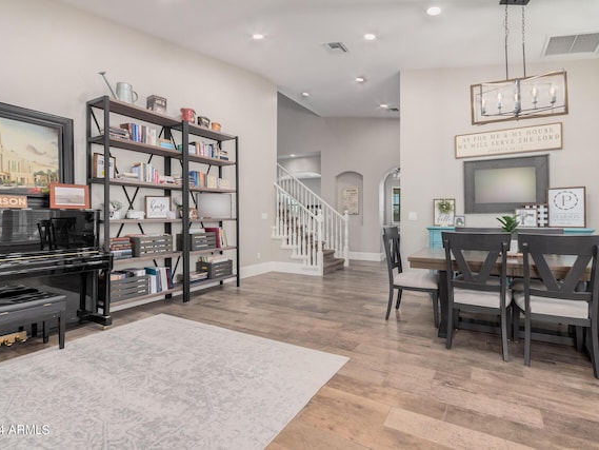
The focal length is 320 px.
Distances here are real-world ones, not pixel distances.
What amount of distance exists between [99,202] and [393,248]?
137 inches

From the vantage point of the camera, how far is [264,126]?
6.24 meters

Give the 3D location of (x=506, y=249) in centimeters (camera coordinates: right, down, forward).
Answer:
(157, 18, 239)

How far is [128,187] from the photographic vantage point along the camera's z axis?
4120mm

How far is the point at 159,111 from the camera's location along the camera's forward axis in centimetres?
412

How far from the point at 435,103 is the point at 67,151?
510 cm

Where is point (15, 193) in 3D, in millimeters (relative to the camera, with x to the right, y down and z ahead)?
(-2581, -289, 3058)

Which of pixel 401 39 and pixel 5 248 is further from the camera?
pixel 401 39

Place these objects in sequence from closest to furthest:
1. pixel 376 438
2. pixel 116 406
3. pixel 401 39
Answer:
pixel 376 438
pixel 116 406
pixel 401 39

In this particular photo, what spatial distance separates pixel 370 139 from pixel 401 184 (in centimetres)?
305

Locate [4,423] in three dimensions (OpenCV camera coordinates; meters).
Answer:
(-1.58, 1.06, 1.81)

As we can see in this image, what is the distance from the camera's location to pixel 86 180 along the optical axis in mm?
3682

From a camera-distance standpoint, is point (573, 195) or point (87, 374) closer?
point (87, 374)

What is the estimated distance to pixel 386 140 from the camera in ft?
26.1

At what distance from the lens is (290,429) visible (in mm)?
1709

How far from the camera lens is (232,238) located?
560cm

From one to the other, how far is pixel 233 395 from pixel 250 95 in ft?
16.8

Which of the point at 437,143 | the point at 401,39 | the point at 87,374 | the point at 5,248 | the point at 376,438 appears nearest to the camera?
the point at 376,438

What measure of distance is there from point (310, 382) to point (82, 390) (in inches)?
57.4

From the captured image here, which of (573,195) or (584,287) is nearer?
(584,287)

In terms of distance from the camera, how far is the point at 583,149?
4397mm

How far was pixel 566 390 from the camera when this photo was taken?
2.00m

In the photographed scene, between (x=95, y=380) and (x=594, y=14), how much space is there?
5.90m
